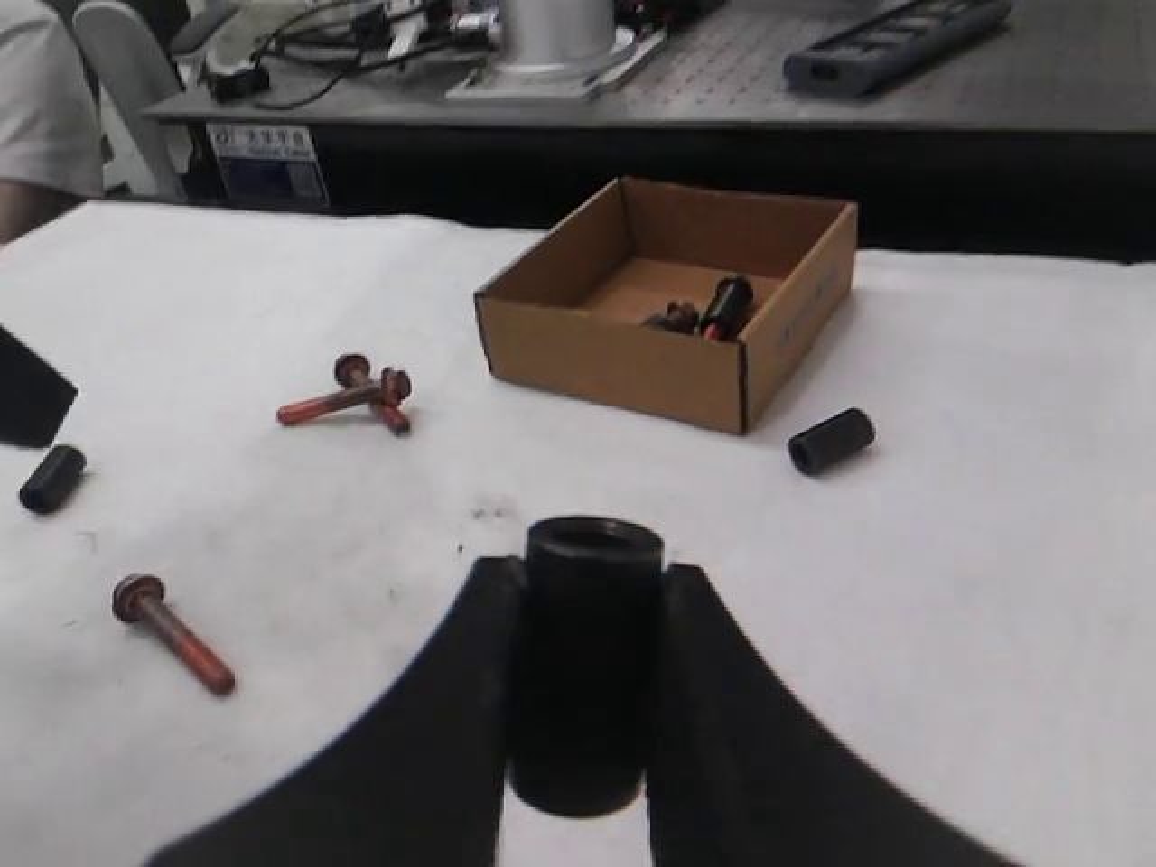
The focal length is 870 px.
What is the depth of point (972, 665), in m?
0.291
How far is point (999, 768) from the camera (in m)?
0.261
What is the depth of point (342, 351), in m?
0.520
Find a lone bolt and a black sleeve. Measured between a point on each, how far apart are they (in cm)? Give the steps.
Lone bolt: at (172, 633), depth ~ 33.7 cm
Black sleeve: at (589, 694), depth ~ 10.4 cm
Gap in the image plane ~ 17.0 cm
Depth gap = 33.7 - 10.4 = 23.3 cm
Total distance = sqrt(gap in the image plane**2 + depth gap**2) = sqrt(17.0**2 + 23.3**2) = 28.8 cm
